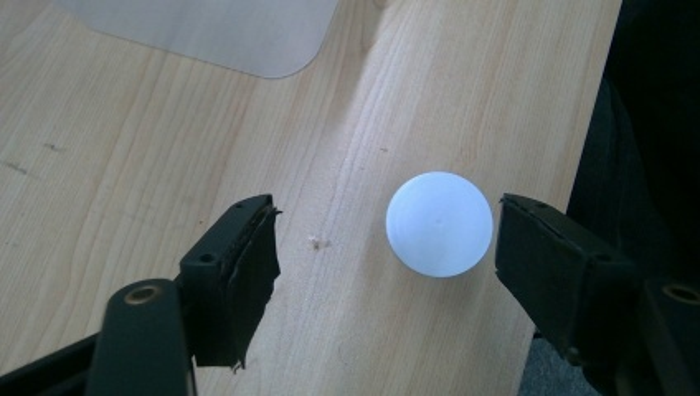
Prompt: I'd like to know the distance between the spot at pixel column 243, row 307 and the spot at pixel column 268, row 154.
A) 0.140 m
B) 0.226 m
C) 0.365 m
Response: A)

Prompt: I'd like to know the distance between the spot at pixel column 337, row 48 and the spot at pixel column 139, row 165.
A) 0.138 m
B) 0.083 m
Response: A)

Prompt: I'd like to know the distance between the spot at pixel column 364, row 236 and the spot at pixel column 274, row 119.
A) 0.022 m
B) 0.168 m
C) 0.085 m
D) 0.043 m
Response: C)

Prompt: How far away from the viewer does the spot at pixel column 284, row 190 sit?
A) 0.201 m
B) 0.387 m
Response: A)

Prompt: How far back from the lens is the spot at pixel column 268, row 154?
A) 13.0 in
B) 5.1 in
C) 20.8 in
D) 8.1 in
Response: D)

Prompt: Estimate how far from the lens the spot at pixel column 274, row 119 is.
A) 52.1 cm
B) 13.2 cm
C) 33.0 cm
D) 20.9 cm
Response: D)

